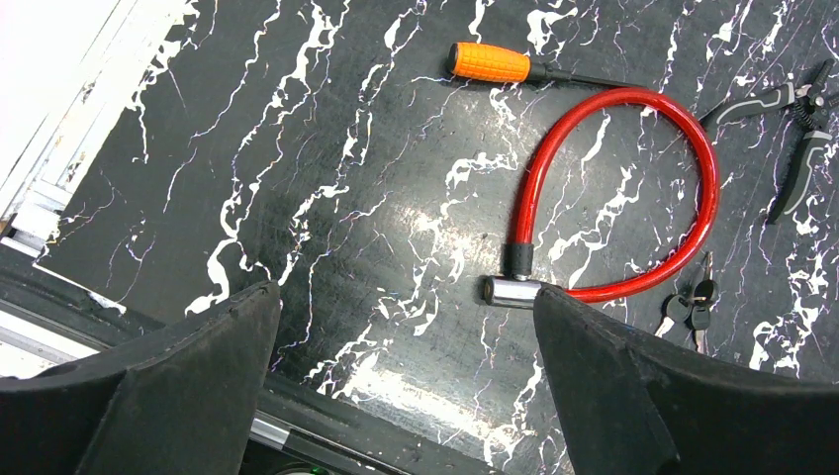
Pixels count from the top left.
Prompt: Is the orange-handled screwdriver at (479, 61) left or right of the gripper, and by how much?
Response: right 55 millimeters

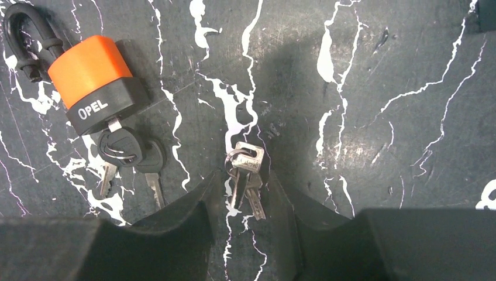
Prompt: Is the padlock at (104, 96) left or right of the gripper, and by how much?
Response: left 68 millimeters

